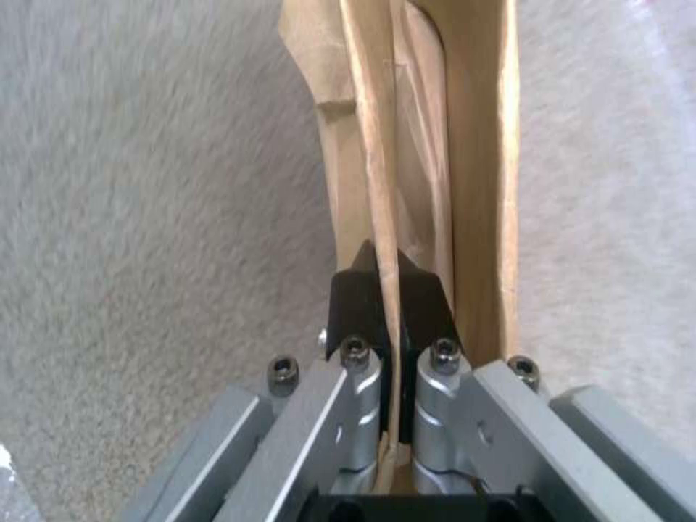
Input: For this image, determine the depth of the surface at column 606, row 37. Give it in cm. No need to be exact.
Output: About 21 cm.
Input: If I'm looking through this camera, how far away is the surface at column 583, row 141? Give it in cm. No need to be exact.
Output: About 20 cm.
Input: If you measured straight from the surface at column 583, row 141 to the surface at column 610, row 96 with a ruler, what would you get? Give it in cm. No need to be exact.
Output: About 3 cm.
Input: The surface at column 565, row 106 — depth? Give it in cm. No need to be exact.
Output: About 20 cm.
